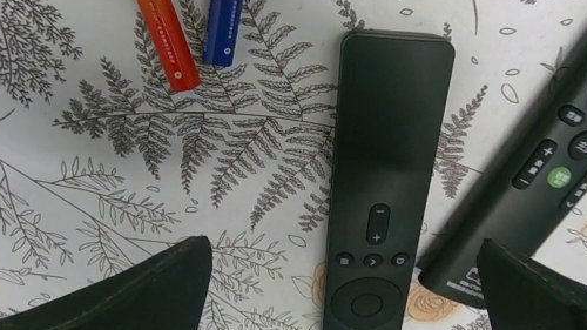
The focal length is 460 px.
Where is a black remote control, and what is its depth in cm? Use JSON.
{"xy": [396, 74], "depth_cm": 15.6}
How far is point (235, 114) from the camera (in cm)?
17.0
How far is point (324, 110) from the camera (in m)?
0.17
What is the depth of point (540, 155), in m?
0.17
